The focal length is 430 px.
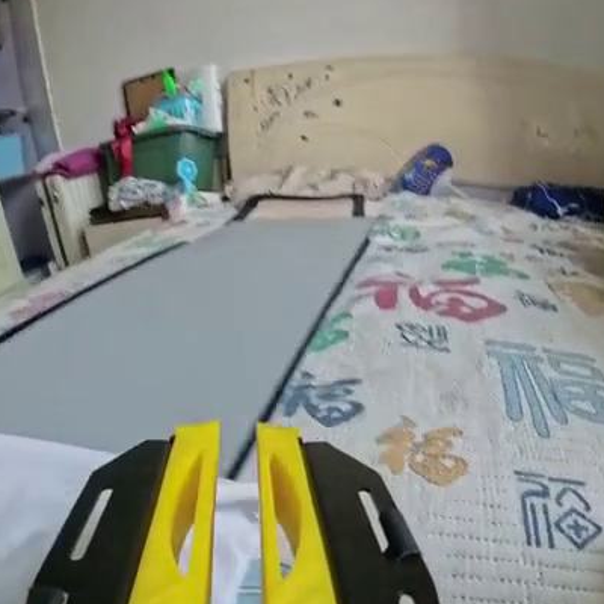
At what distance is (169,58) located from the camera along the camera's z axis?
2.67 m

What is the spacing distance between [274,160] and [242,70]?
0.62 m

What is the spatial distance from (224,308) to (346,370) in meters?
0.28

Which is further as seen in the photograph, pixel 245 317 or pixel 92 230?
pixel 92 230

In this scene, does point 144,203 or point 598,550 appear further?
point 144,203

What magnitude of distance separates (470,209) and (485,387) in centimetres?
147.8

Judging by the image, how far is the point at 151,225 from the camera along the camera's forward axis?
222.3 cm

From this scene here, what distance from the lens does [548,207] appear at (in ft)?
5.92

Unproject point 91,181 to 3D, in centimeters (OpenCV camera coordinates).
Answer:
(-134.5, -87.5, 268.1)

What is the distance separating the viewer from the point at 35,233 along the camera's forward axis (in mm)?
3287

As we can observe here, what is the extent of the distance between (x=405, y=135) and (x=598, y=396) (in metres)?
2.18

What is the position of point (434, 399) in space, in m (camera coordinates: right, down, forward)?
(0.144, 0.097, 0.448)

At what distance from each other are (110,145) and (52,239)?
0.82 metres

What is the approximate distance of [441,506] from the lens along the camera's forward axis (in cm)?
30.6

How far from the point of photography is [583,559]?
248mm

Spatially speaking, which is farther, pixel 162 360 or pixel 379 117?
pixel 379 117

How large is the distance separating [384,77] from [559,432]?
94.83 inches

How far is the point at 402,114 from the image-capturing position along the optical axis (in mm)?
2360

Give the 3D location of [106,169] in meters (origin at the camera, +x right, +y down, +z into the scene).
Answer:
(-1.235, -0.941, 2.684)

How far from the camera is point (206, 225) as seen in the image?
175.8 centimetres

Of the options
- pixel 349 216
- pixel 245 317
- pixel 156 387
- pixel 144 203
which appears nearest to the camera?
pixel 156 387

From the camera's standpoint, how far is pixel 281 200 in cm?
202.4

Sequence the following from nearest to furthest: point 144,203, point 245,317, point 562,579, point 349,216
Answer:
1. point 562,579
2. point 245,317
3. point 349,216
4. point 144,203
